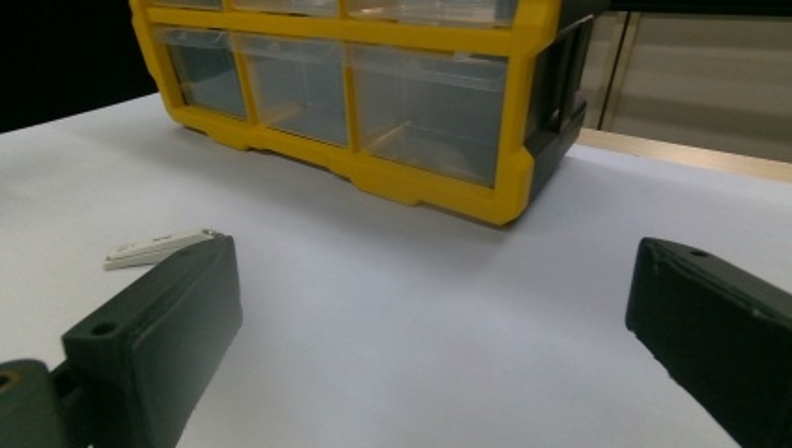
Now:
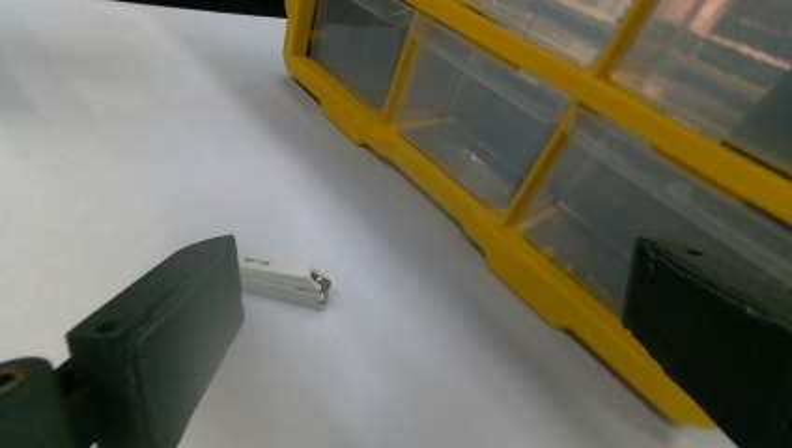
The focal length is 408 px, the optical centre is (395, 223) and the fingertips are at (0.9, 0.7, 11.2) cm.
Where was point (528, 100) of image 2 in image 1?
[314, 55]
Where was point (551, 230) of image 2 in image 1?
[399, 143]
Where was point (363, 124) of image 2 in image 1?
[239, 132]
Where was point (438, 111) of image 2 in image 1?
[298, 101]
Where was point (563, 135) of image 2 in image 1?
[347, 68]
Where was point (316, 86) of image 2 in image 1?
[200, 123]
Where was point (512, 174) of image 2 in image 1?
[341, 114]
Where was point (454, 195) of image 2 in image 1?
[316, 150]
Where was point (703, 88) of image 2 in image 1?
out of view
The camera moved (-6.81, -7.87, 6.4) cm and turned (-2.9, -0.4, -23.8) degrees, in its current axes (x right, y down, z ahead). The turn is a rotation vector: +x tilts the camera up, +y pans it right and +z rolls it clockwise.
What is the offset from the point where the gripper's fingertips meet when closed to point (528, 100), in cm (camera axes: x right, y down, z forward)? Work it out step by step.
In image 1: (314, 55)
Lens distortion: small
Without the rotation = (314, 55) rotated by (2.9, 0.4, 23.8) degrees = (396, 13)
Parallax in x = 396 − 528 = -132 px
Pixels from centre = 396 − 395 = 1 px
Depth = (focal length × move right − pixels from centre × move ahead) ÷ parallax = (408 × (-6.81) − 1 × 6.4) ÷ (-132) = (-2778.48 − 6.4) ÷ (-132) = -2784.88 ÷ (-132) = 21.1 cm
Right of the camera = (x − centre x) × depth ÷ focal length = (528 − 395) × 21.1 ÷ 408 = 6.9 cm
Down from the camera = (y − centre y) × depth ÷ focal length = (100 − 223) × 21.1 ÷ 408 = -6.4 cm
From the fingertips = (right, down, depth) − fingertips = (6.9, -6.4, 21.1) − (0.9, 0.7, 11.2) = (6.0, -7.1, 9.9) cm
Between the fingers? no
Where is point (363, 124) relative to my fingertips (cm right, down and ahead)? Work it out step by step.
In image 1: (239, 132)
Lens distortion: small
Without the rotation = (239, 132) rotated by (2.9, 0.4, 23.8) degrees = (295, 55)
Parallax in y = 55 − 124 = -69 px
Pixels from centre = 55 − 223 = -168 px
Depth = (focal length × move down − pixels from centre × move ahead) ÷ parallax = (408 × (-7.87) − (-168) × 6.4) ÷ (-69) = (-3210.96 − (-1075.2)) ÷ (-69) = -2135.76 ÷ (-69) = 31.0 cm
Right of the camera = (x − centre x) × depth ÷ focal length = (363 − 395) × 31.0 ÷ 408 = -2.4 cm
Down from the camera = (y − centre y) × depth ÷ focal length = (124 − 223) × 31.0 ÷ 408 = -7.5 cm
From the fingertips = (right, down, depth) − fingertips = (-2.4, -7.5, 31.0) − (0.9, 0.7, 11.2) = (-3.3, -8.2, 19.8) cm
Between the fingers? no
